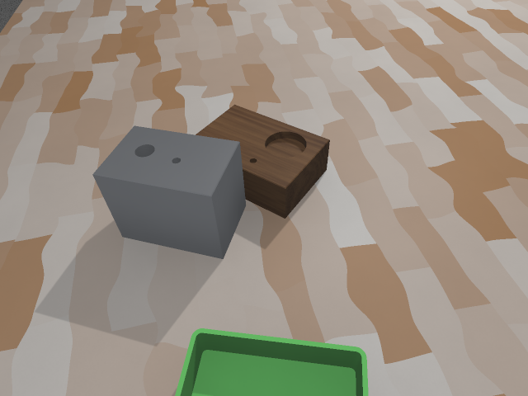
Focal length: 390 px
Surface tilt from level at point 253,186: 90°
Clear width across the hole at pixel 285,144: 28 millimeters
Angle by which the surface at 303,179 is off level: 90°
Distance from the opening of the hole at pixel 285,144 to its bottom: 6 millimeters
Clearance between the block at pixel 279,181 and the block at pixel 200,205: 4 millimeters
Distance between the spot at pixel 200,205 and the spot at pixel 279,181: 57 millimeters
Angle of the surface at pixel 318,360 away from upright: 1°
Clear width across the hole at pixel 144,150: 11 millimeters
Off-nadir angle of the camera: 44°
